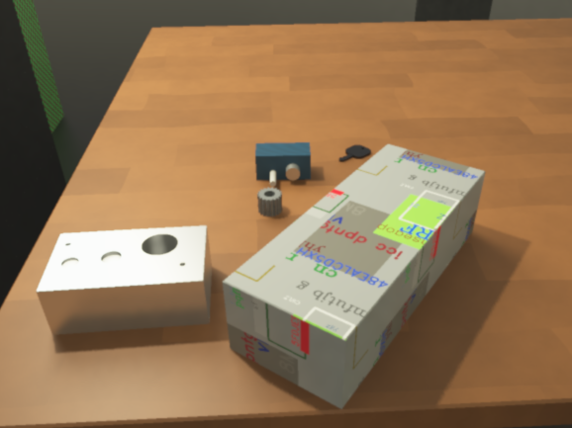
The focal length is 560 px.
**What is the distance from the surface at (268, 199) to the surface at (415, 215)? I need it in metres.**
0.170 m.

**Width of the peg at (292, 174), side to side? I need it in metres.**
0.016 m.

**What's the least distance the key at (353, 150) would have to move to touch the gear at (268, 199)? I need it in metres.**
0.118 m.

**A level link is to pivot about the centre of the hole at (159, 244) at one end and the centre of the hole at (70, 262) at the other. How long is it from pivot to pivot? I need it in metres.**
0.071 m.

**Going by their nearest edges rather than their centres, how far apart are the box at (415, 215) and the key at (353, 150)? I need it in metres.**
0.095 m.

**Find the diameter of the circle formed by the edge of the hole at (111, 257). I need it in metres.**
0.017 m.

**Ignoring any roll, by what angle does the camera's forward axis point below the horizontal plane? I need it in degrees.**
34°.

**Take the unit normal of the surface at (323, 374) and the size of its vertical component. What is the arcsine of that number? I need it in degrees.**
0°.

